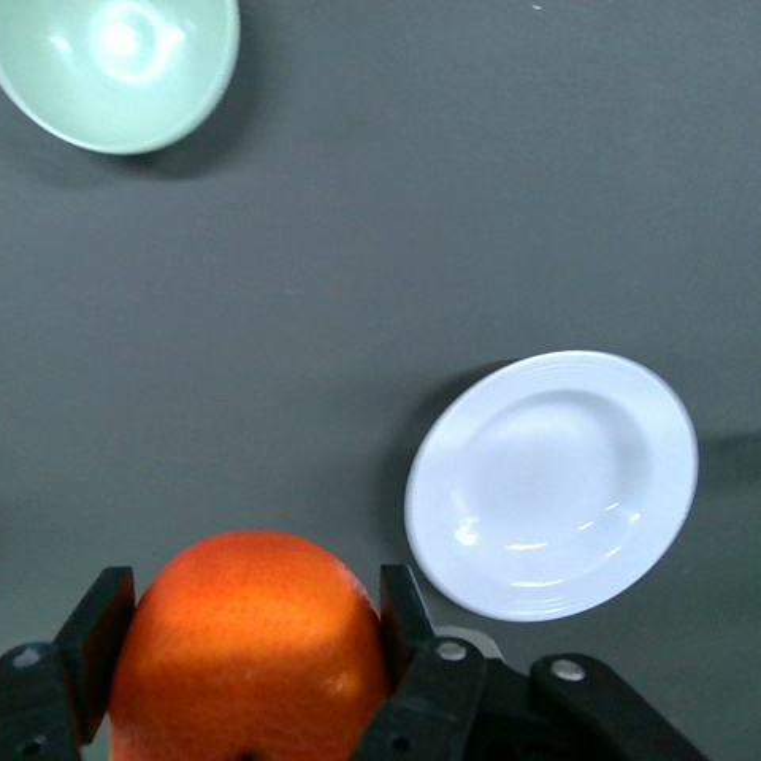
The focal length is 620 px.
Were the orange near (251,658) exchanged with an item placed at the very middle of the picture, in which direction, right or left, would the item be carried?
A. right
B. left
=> B. left
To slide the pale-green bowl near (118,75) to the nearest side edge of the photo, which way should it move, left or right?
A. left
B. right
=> A. left
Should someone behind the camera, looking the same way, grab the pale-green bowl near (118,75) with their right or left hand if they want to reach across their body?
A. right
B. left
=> A. right
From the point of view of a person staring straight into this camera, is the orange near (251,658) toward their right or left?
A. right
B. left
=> A. right
